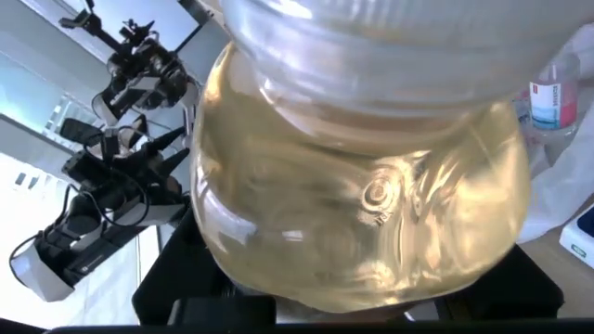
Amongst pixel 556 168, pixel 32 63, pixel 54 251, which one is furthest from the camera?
pixel 32 63

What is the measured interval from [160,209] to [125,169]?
0.101 metres

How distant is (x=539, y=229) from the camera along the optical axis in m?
0.402

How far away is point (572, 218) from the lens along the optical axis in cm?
39.4

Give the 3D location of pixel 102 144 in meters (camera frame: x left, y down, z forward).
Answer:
(0.352, -0.039, 0.538)

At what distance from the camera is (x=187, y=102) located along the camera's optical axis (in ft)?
4.906

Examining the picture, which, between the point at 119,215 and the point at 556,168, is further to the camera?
the point at 119,215

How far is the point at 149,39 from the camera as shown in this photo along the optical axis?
5.027 feet

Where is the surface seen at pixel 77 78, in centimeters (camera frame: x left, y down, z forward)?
(179.3, -71.1, 242.1)

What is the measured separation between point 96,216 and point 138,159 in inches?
5.25

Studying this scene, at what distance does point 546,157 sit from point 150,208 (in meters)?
0.708

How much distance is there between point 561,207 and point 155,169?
651 mm

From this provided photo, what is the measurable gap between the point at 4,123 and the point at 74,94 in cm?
100.0

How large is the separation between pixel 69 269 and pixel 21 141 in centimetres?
148.6

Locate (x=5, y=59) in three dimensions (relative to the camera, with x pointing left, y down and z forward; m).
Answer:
(2.124, -0.768, 2.159)

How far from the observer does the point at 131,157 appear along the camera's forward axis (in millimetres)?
568

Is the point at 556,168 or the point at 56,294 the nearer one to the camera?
the point at 556,168

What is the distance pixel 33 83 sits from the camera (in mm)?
2285

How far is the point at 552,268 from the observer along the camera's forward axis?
42.4 centimetres

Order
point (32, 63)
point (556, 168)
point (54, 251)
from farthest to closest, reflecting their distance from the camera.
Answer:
point (32, 63), point (54, 251), point (556, 168)

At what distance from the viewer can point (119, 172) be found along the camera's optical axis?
1.832 feet

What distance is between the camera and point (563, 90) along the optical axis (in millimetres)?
408
